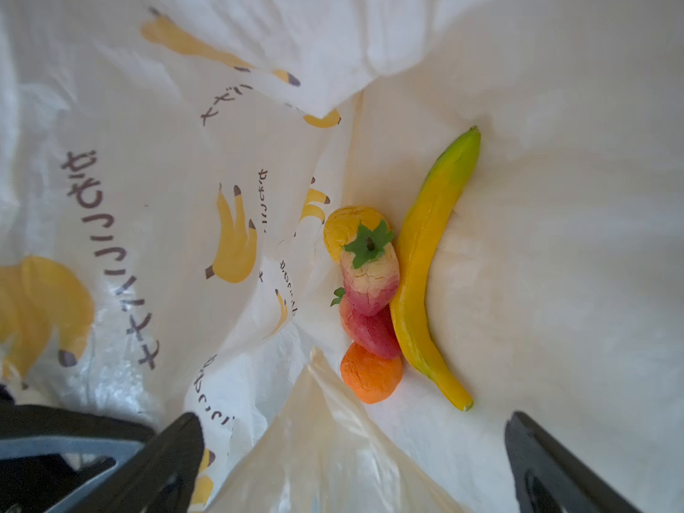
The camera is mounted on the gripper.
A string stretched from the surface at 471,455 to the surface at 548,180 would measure 207 mm.
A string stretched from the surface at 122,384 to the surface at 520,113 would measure 244 mm.
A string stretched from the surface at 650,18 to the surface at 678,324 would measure 127 mm.
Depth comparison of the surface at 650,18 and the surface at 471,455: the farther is the surface at 471,455.
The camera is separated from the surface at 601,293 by 155 mm.
